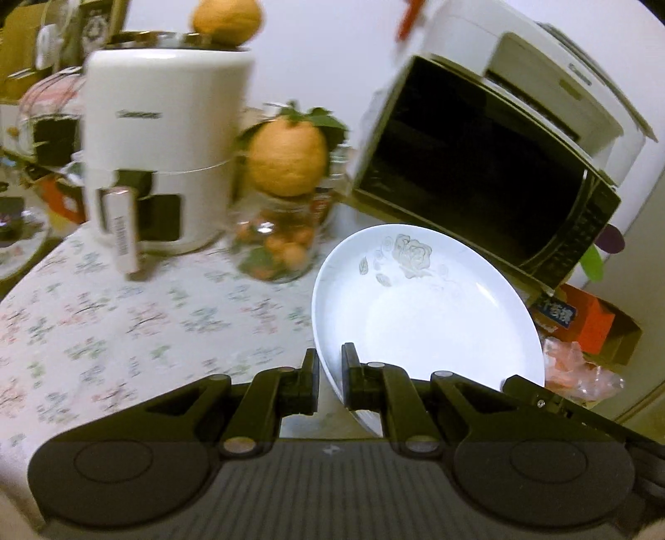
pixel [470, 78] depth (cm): 32.3
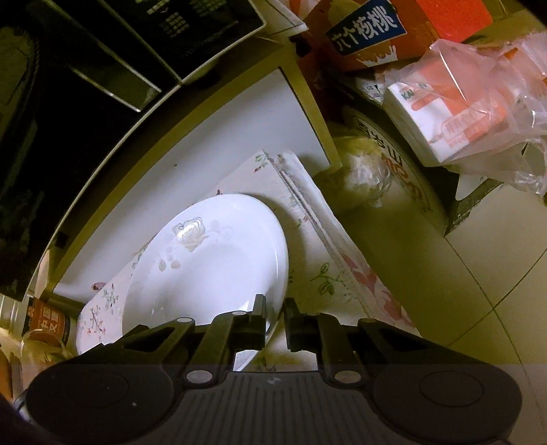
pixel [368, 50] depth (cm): 26.7
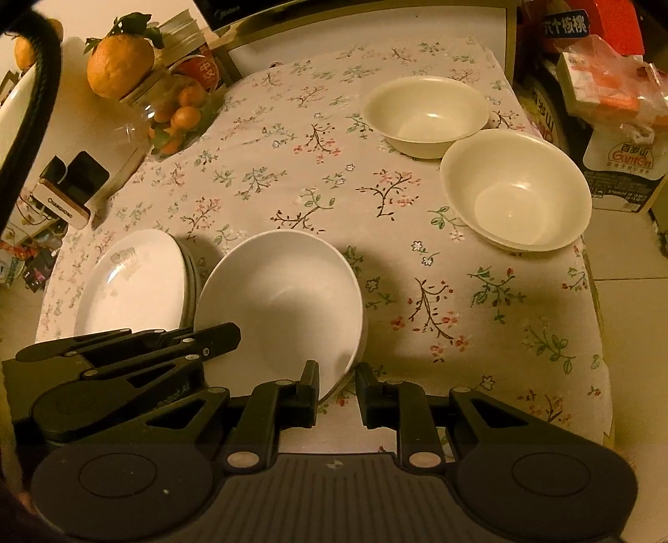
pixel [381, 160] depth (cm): 26.5
